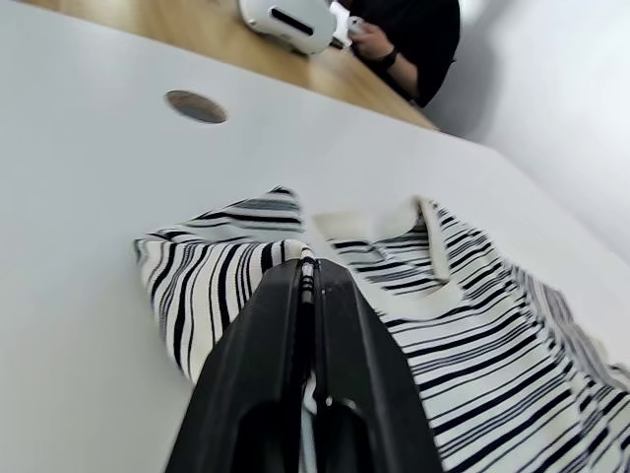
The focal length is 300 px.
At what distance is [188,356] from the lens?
0.370ft

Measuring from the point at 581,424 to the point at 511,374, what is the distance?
0.056m

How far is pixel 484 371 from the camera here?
186 mm

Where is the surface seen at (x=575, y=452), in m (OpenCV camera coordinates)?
(0.152, 0.117, 0.173)

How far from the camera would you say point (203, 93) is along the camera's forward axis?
11.16 inches

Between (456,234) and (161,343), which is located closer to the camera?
(161,343)

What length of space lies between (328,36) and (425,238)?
452 mm

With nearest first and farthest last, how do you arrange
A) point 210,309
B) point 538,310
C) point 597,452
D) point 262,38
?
point 210,309
point 597,452
point 538,310
point 262,38

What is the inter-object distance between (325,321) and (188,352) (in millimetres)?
73

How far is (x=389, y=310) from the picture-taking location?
0.184 meters

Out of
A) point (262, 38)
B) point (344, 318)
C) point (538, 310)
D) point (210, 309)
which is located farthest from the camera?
point (262, 38)

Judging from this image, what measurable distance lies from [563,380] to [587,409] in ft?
0.072

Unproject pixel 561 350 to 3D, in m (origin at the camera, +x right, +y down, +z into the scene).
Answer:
(0.191, 0.076, 0.233)

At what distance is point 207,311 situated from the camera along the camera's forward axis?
0.370 ft

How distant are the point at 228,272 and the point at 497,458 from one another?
162 millimetres

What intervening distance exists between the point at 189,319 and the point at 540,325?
261 mm

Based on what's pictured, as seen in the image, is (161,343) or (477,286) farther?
(477,286)

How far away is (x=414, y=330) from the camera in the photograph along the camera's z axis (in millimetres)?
183

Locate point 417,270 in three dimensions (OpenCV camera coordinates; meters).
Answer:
(0.076, 0.013, 0.225)

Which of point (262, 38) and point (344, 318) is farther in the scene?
point (262, 38)

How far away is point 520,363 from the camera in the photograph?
20.2 centimetres

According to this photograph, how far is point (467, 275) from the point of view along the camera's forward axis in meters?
0.246

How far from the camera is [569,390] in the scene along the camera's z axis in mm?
206
